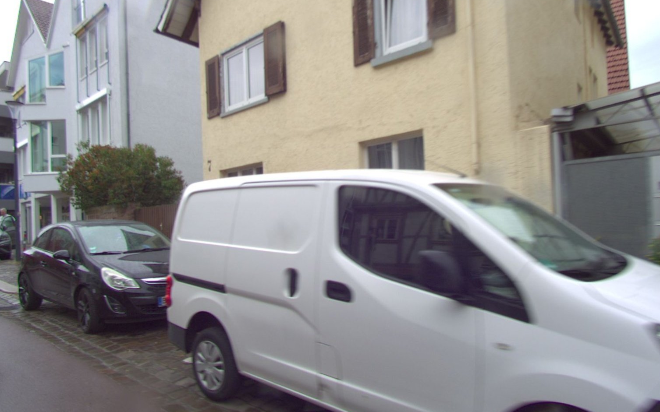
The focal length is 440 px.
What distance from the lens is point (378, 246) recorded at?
121 inches

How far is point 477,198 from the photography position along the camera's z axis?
224 cm

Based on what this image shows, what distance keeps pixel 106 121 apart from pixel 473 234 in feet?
69.6

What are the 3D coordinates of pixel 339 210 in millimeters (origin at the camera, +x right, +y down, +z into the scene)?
(63, 30, 2766)

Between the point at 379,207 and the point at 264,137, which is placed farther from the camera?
the point at 264,137

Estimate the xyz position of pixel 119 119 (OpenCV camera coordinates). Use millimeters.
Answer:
(-8853, -3539, 18527)

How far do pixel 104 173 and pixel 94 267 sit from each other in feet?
36.0

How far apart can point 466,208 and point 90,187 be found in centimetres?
1535

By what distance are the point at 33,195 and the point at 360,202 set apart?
99.9ft

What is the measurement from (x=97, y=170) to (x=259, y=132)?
827cm

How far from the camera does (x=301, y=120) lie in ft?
29.8

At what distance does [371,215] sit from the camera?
8.10ft

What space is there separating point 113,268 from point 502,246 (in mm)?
5075

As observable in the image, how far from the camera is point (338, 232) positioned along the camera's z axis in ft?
9.01

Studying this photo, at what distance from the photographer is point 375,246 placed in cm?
303

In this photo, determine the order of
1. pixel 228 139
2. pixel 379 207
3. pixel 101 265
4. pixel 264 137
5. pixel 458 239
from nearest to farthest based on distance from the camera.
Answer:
pixel 458 239
pixel 379 207
pixel 101 265
pixel 264 137
pixel 228 139

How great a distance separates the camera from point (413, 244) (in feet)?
9.49

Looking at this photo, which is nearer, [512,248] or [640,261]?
[512,248]

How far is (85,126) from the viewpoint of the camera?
21.7 m

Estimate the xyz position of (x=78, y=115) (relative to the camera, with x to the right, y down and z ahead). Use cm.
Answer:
(-1243, -436, 2171)

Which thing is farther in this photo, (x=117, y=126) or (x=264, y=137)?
(x=117, y=126)

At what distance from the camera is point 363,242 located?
293cm

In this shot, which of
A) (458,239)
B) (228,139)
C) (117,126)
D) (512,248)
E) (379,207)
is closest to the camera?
(512,248)
